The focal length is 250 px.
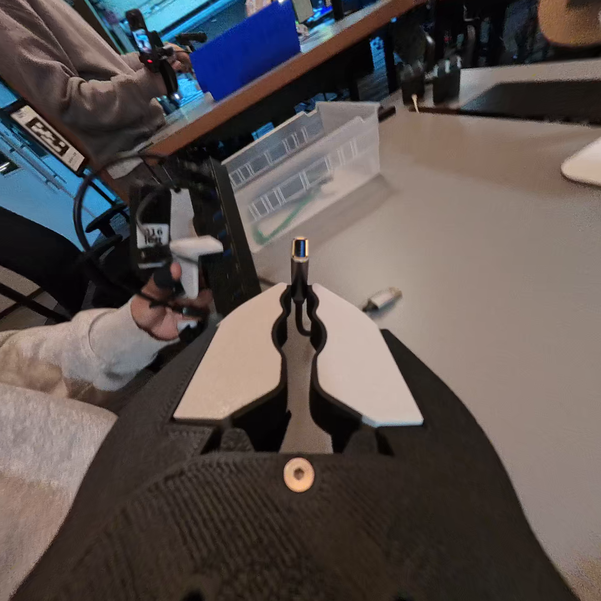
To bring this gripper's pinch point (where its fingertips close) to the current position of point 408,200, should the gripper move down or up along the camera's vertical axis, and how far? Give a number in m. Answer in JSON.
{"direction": "up", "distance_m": 0.138}

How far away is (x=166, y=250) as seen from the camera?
25.5cm

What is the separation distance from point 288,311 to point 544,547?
0.184 metres

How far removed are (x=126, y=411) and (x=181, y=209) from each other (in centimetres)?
30.8

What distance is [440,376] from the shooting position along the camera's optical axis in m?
0.204

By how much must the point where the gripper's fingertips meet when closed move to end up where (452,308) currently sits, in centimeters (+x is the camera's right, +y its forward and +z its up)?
(14.3, 9.1, -1.5)

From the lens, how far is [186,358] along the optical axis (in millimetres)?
82

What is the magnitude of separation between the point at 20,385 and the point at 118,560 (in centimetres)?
40.3

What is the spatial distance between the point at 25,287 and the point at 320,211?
4.276 metres

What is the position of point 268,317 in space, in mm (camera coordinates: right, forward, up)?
(-13, 101, -7)

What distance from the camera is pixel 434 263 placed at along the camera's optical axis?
0.908ft

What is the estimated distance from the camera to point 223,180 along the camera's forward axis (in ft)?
0.879

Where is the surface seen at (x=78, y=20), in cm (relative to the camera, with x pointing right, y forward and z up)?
(-66.1, 75.1, 83.5)

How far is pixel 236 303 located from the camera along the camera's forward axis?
0.233 metres

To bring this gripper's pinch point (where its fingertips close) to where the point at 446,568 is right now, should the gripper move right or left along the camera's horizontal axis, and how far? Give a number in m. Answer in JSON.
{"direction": "right", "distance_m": 0.023}

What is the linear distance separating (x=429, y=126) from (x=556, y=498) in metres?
0.564

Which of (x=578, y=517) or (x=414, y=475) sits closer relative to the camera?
(x=414, y=475)

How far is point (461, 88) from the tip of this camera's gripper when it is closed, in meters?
0.671

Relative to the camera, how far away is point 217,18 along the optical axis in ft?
14.781

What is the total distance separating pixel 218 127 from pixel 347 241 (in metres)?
0.517

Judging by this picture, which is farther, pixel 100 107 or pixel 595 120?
pixel 100 107

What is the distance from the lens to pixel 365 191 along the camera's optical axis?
42.6 cm

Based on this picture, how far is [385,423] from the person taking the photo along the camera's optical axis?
0.212 ft

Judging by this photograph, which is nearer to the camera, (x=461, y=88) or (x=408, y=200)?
(x=408, y=200)

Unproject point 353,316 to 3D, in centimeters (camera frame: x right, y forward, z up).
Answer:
(2.2, 10.3, -0.7)

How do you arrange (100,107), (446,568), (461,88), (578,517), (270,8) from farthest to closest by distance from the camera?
(100,107), (270,8), (461,88), (578,517), (446,568)

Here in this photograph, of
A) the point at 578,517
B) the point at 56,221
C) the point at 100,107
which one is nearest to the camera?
the point at 578,517
